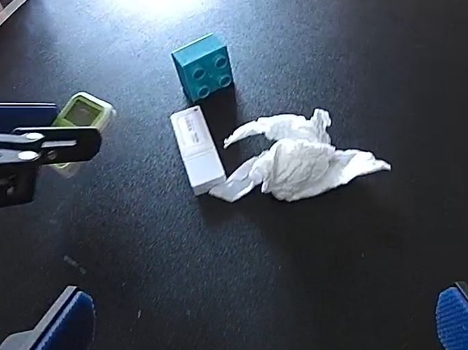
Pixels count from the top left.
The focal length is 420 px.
**From the camera's view, can you rule out the tissue being to the right of the block at 204,69?**
No

**Scanning the photo from the right edge inward, does the block at 204,69 show up earlier than the tissue?**
No

**If the photo were a map with north at the top, would the block at 204,69 be south of the tissue?**
No

